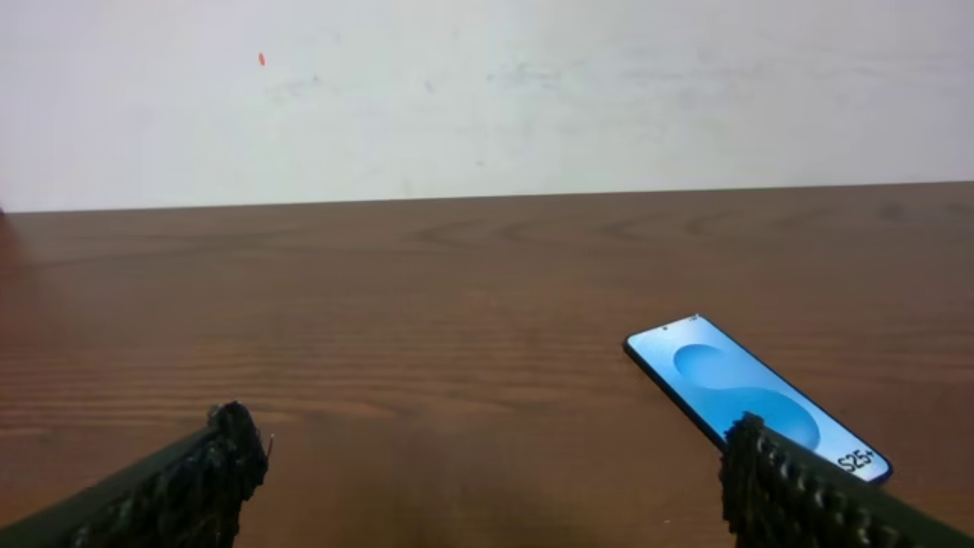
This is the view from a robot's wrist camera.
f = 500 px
Horizontally, the phone is offset from the gripper to the right.
Along the tool axis, the phone sits beyond the tool tip by 7.9 inches.
